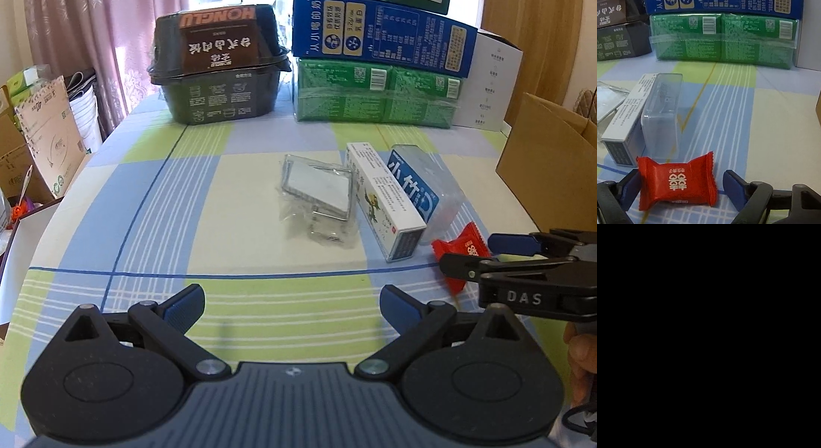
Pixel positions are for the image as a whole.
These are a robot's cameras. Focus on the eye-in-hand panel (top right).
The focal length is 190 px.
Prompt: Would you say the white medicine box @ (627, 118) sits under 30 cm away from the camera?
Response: Yes

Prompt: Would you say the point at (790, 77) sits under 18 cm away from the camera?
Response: No

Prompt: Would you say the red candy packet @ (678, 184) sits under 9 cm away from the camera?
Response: No

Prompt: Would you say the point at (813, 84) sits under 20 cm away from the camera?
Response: No

